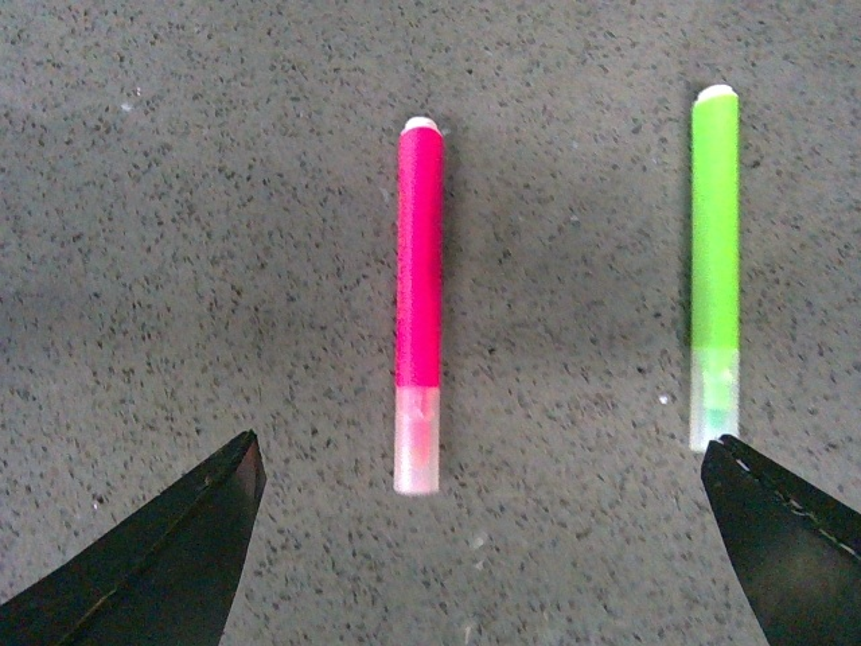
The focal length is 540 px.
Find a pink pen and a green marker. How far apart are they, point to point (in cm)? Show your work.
Pink pen: pixel (420, 151), depth ≈ 18.4 cm
Green marker: pixel (716, 106), depth ≈ 18.4 cm
Offset in the image plane ≈ 10.4 cm
Depth offset = 18.4 − 18.4 = 0.0 cm
Distance = √(offset in the image plane² + depth offset²) = √(10.4² + 0.0²) = 10.4 cm
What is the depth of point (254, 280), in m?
0.193
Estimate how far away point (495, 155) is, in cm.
19.7
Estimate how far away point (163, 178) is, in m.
0.199
